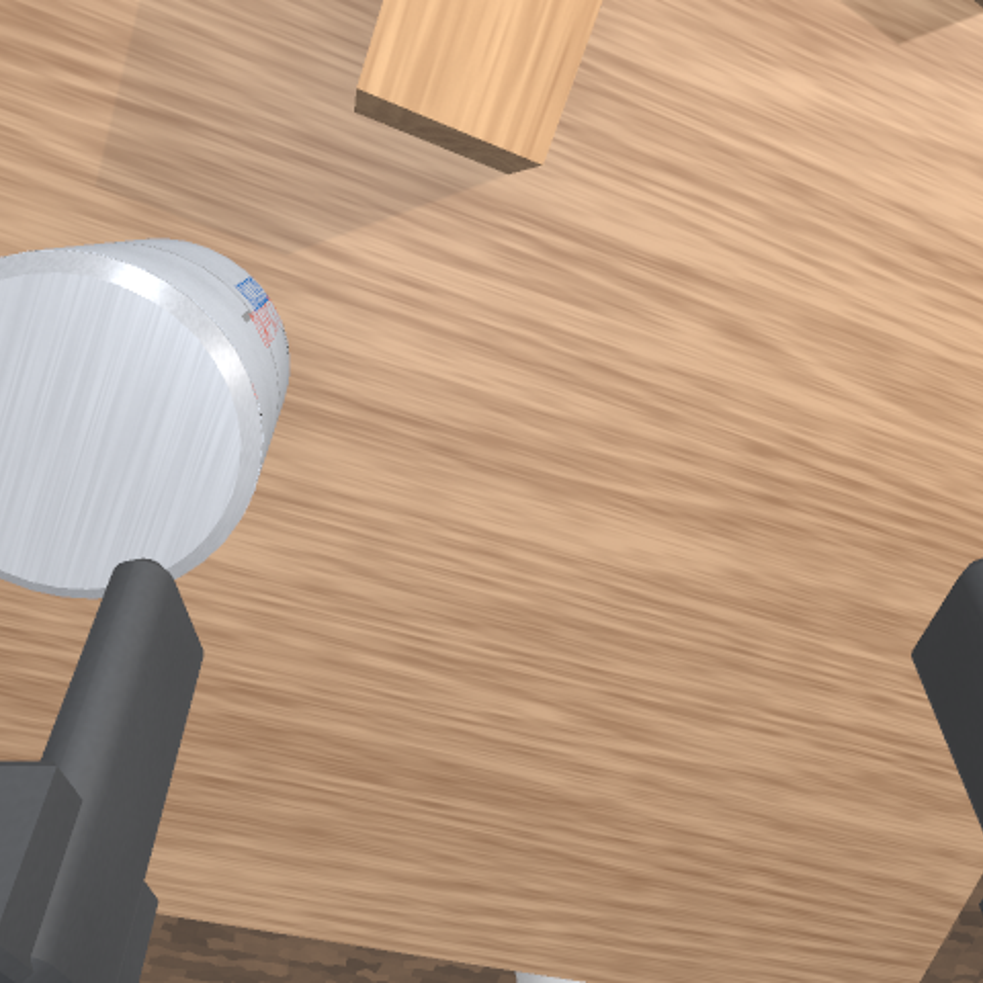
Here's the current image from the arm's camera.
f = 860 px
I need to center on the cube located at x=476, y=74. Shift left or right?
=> left
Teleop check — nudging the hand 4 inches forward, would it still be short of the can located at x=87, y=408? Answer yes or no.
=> no
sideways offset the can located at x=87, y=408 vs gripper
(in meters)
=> left 0.089 meters
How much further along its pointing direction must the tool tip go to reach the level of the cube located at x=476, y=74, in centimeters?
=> 16.0 centimeters
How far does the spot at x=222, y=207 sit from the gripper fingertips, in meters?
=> 0.205 meters
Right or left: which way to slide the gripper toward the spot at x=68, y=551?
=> left
